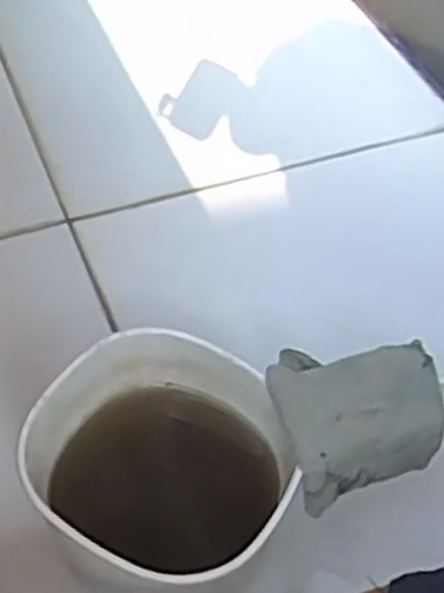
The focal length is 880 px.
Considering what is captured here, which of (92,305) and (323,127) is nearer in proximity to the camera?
(92,305)

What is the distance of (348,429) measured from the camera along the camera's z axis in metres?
0.49

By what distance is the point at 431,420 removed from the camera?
50.7 cm

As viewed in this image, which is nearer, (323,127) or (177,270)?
(177,270)

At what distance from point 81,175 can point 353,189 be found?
0.826ft

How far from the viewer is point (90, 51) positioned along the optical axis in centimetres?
85.6

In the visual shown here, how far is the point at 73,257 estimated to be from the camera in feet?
2.36

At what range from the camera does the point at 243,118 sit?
0.89 metres

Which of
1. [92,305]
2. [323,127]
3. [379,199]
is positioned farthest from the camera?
[323,127]

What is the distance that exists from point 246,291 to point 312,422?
24.0 cm

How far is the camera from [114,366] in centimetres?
53.1

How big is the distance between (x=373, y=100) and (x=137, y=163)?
0.820 ft

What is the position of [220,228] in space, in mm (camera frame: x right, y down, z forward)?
(-1, -58, 741)

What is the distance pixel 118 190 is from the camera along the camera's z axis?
0.81 meters

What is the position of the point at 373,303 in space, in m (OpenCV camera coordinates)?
(0.123, 0.005, 0.720)

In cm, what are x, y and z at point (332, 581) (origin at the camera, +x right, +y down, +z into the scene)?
(6.6, 17.0, 53.1)

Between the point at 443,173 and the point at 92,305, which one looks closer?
the point at 92,305

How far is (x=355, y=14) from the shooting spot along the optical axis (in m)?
0.98

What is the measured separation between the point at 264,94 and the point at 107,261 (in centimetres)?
26.5

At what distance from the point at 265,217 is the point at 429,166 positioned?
0.18 metres

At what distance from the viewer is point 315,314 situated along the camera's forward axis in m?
0.72

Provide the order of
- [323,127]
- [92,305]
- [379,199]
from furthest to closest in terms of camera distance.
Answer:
[323,127], [379,199], [92,305]

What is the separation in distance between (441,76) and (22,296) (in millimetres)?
483
